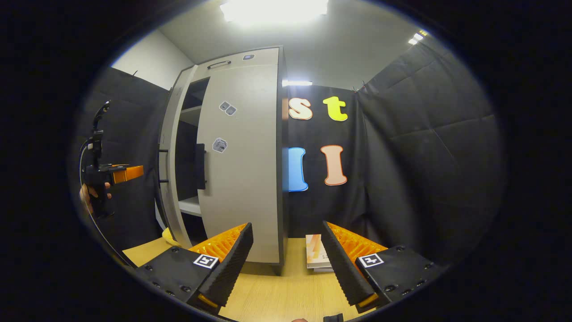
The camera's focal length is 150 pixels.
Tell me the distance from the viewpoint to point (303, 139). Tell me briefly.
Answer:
Approximately 38.9 inches.
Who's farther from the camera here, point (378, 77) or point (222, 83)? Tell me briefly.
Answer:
It would be point (378, 77).
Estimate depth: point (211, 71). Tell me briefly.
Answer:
It's roughly 17.2 inches from the lens.
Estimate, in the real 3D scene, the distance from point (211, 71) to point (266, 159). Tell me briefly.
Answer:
Best guess: 20.9 inches.
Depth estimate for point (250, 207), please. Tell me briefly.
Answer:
Estimated at 15.5 inches.
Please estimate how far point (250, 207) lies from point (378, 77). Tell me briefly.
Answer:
I get 49.0 inches.
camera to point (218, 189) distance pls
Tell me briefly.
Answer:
Somewhere near 15.2 inches.
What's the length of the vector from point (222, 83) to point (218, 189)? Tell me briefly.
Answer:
Around 15.9 inches, point to point.
